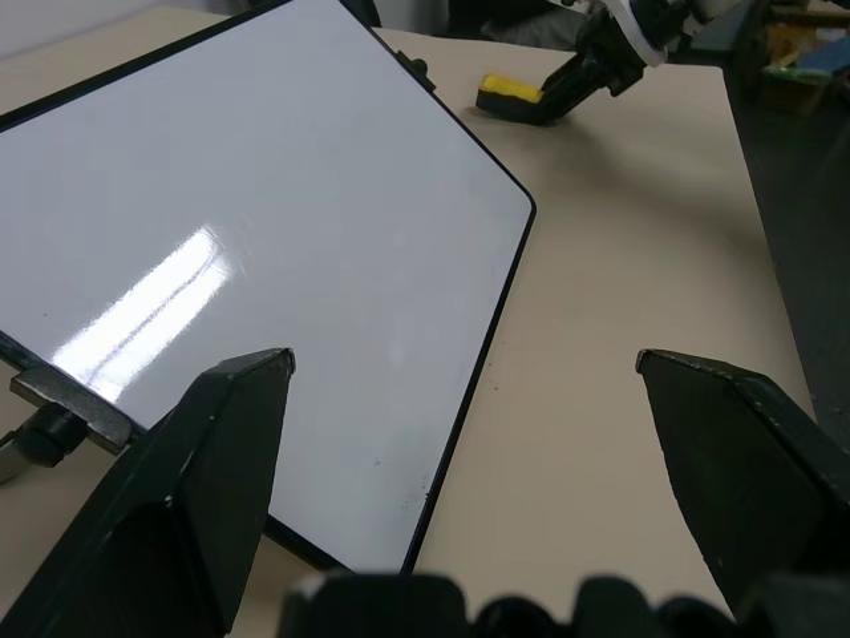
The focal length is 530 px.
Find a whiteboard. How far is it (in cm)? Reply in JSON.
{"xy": [266, 251], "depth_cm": 20.6}
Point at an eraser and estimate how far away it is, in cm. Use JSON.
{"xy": [513, 92], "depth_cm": 45.7}
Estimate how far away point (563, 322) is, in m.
0.286
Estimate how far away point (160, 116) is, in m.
0.199
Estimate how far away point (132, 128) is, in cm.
19.0
